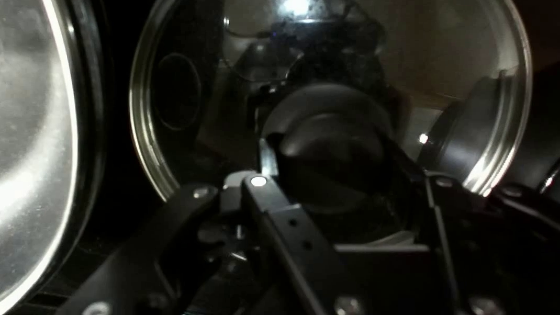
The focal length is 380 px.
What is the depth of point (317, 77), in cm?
19.1
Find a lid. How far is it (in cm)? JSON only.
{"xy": [374, 14], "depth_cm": 18.1}
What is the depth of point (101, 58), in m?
0.120
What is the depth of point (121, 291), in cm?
8.1
